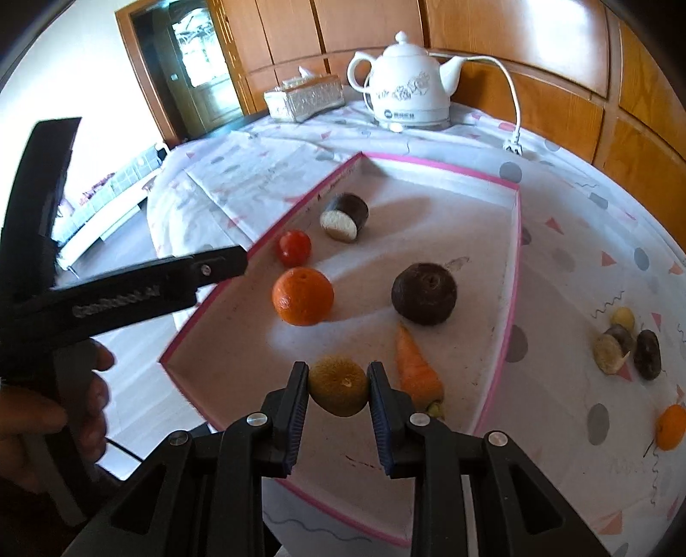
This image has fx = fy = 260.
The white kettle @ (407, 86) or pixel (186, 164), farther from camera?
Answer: pixel (186, 164)
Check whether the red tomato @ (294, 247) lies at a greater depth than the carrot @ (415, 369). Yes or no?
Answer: yes
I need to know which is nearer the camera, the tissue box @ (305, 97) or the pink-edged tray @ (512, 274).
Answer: pink-edged tray
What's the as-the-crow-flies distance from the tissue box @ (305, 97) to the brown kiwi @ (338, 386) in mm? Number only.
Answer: 627
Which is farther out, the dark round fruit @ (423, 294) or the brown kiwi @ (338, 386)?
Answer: dark round fruit
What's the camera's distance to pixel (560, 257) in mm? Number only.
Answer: 181
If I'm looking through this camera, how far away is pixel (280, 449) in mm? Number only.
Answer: 67
